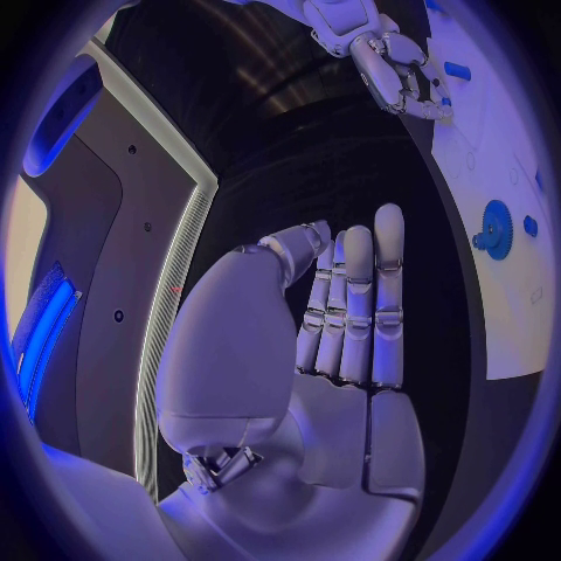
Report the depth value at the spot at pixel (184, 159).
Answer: 1.39 meters
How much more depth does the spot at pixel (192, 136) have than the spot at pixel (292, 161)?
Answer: 0.19 meters
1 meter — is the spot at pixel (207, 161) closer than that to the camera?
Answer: no
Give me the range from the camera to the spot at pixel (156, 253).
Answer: 1.23 meters
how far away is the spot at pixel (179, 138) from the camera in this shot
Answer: 1.31 meters
